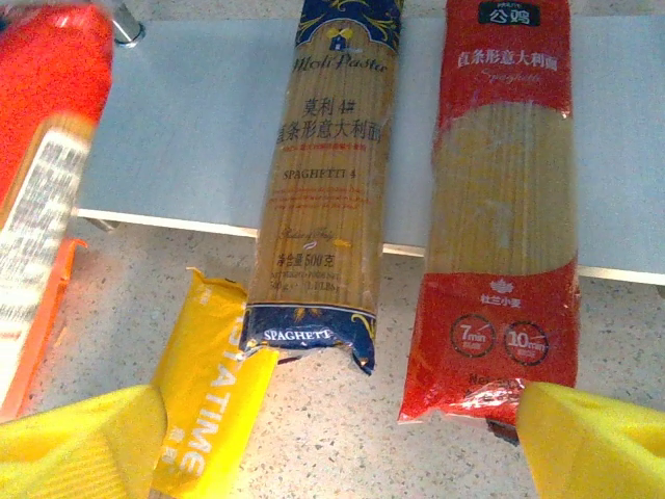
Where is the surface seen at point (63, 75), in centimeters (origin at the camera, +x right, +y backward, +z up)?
(-11.5, -17.1, 7.6)

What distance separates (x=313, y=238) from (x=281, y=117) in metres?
0.12

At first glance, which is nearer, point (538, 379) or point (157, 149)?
point (538, 379)

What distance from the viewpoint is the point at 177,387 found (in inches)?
10.95

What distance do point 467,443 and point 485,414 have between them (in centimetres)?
8.4

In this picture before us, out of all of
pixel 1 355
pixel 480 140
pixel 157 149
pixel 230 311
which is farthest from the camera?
pixel 157 149

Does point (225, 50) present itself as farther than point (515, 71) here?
Yes

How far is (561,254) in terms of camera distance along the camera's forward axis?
210mm

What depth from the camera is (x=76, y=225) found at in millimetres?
385

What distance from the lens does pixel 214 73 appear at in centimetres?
33.6

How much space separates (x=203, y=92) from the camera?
1.084 feet

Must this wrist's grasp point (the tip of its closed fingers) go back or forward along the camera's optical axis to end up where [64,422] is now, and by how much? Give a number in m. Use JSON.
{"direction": "back", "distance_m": 0.021}

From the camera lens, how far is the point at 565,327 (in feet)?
0.64

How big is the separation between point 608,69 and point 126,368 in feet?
1.37

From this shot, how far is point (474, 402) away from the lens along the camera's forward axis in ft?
0.63

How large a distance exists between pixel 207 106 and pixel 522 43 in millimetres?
232

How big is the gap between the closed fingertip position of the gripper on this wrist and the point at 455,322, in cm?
12.6

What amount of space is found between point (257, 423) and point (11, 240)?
0.19 metres

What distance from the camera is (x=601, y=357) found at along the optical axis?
269 millimetres

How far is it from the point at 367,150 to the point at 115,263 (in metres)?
0.25

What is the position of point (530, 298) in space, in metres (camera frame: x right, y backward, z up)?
(0.097, -0.200, -0.022)

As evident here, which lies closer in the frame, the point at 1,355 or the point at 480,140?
the point at 1,355

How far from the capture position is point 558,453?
77 mm

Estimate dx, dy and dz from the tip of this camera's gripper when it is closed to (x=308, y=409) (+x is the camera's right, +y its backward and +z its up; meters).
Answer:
(-0.020, -0.194, -0.075)

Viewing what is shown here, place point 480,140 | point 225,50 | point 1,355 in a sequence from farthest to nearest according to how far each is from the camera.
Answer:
point 225,50 → point 480,140 → point 1,355

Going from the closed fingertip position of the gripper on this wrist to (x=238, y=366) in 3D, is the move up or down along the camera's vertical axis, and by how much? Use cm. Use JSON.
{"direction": "down", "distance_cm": 4.3}

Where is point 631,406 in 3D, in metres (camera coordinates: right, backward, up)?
(0.057, -0.077, -0.029)
